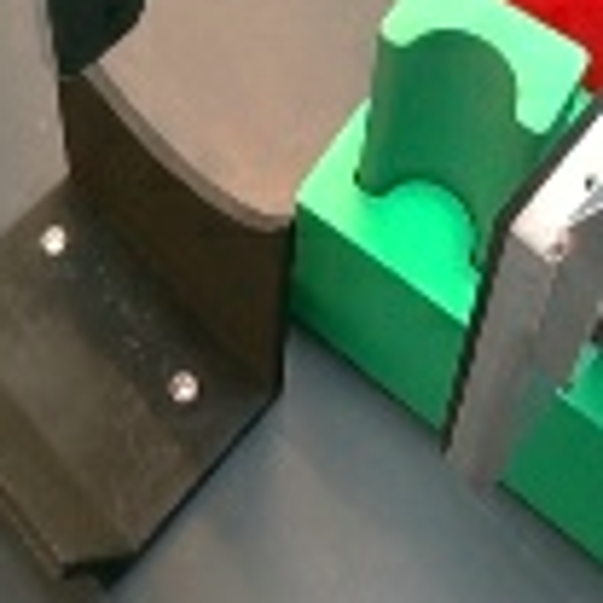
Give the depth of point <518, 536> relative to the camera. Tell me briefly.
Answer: Around 33.0 centimeters.
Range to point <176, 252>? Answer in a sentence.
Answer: It's about 34.5 centimeters away.
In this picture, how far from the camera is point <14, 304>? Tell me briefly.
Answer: Maybe 35.1 centimeters.
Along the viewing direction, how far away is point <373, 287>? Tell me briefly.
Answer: 32.8 centimeters or so.
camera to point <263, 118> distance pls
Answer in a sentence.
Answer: Its depth is about 41.9 centimeters.
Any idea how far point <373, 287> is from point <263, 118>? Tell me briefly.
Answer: Somewhere around 11.7 centimeters.
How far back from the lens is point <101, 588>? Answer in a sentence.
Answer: It's roughly 30.6 centimeters from the lens.
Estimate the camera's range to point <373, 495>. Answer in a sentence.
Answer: It's 33.2 centimeters away.
